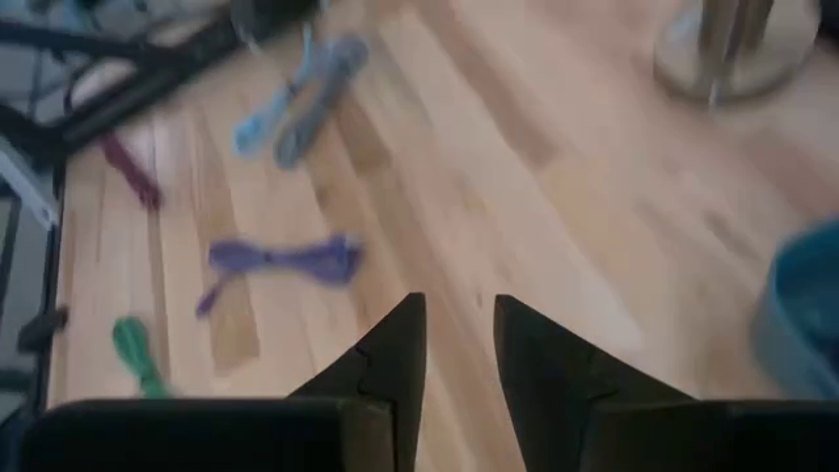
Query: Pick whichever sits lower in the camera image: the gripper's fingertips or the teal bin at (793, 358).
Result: the teal bin at (793, 358)
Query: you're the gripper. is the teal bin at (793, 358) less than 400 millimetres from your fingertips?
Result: yes
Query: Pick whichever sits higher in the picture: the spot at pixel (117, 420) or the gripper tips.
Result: the gripper tips
